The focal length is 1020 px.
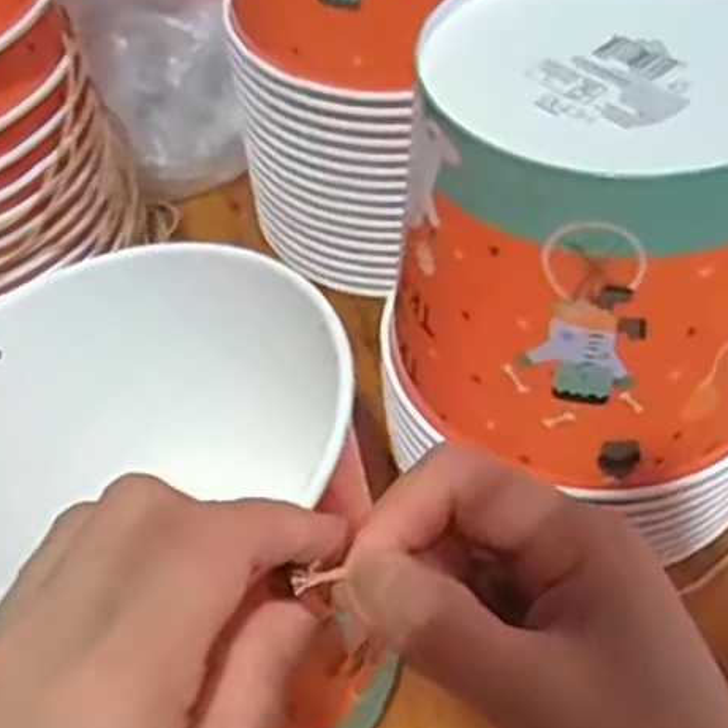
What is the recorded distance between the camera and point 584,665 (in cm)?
23.3

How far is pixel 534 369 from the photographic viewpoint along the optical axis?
34.6 centimetres

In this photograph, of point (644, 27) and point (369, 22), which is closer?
point (644, 27)

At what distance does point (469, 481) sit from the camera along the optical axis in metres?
0.252

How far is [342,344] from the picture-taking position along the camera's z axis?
299 millimetres

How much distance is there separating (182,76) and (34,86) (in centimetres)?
13.5

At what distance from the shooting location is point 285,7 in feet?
1.441

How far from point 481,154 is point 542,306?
0.054 metres

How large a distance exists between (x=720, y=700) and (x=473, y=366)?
0.492 ft

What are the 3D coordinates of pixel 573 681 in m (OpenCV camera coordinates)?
(0.047, 0.072, 0.232)

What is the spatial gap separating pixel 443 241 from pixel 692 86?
9.2 cm

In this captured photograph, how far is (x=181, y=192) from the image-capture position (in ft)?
1.903

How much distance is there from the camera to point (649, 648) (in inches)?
9.46

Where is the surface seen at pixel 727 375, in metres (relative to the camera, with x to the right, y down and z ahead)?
(0.123, 0.004, 0.349)

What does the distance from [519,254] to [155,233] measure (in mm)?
313

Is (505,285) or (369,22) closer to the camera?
(505,285)

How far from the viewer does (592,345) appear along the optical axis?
12.98 inches

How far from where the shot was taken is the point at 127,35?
57.4cm

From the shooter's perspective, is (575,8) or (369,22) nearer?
(575,8)

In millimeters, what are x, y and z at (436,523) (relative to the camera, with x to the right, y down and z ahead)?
(18, 39, 253)

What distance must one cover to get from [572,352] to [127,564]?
17.8 centimetres
